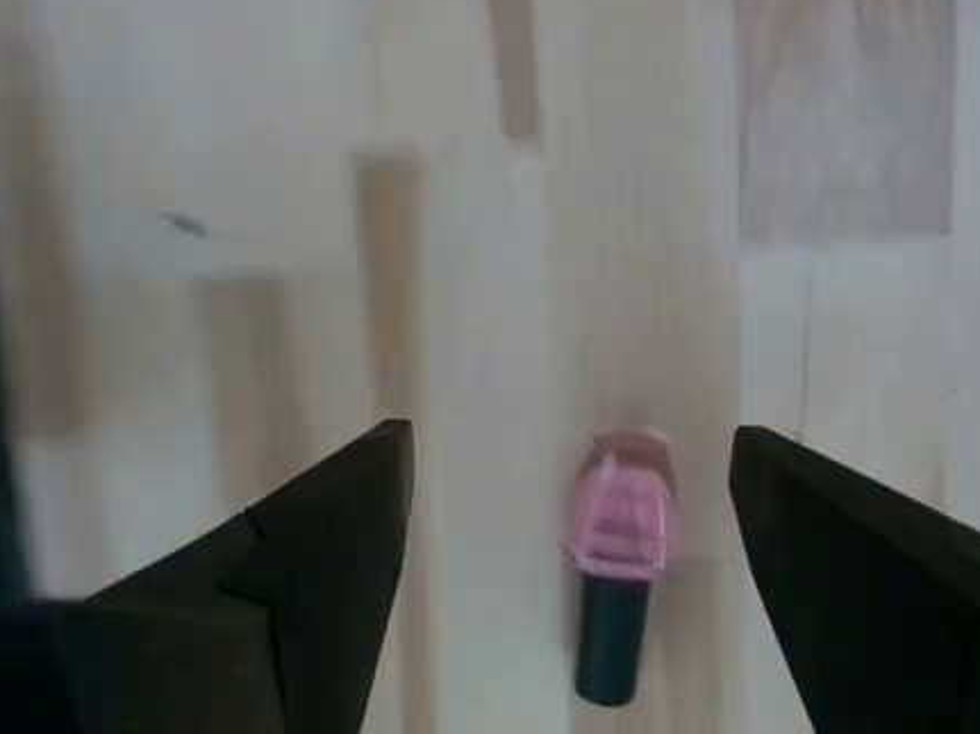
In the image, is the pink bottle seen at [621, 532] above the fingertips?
nope
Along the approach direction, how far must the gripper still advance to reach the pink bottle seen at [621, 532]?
~0.039 meters
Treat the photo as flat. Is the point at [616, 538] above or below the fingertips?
below
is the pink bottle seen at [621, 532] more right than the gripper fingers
yep
